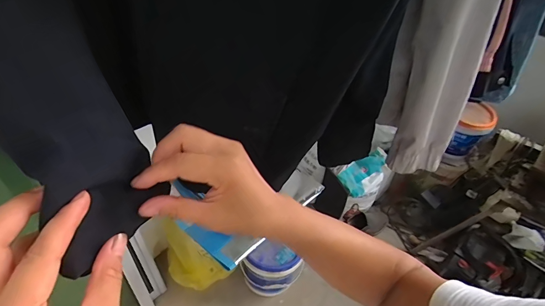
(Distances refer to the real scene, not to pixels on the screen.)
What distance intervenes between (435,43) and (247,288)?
1278 mm

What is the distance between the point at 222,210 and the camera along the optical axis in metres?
0.281

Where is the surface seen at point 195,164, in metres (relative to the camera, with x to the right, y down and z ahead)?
(-0.060, 0.009, 0.263)

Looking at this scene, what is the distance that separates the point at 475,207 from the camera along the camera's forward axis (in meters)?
1.767

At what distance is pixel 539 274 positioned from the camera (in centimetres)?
146.3

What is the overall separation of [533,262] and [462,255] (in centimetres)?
40.7

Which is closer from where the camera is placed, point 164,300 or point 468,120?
point 164,300

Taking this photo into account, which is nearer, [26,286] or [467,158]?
[26,286]

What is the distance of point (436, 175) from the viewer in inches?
70.61

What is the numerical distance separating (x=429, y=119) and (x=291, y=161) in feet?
0.819

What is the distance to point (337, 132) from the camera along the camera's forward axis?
0.610 m

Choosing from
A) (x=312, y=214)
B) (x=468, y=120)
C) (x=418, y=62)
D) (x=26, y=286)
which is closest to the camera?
(x=26, y=286)

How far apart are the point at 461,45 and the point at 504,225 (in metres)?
1.481

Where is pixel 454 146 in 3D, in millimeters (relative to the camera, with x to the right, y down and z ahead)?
(906, -34, 1697)

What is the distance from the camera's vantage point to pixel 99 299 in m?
0.211

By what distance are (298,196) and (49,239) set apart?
3.619ft

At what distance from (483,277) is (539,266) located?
14.50 inches

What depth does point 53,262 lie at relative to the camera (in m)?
0.194

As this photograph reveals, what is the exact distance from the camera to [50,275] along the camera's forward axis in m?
0.191

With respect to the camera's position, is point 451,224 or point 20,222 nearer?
point 20,222

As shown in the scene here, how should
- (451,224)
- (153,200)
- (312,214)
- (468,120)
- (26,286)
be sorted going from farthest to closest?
(451,224) > (468,120) > (312,214) > (153,200) > (26,286)

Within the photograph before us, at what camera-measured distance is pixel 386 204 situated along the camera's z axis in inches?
75.55

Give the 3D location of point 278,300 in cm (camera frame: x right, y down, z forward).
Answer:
(2.5, 63.2, 146.0)
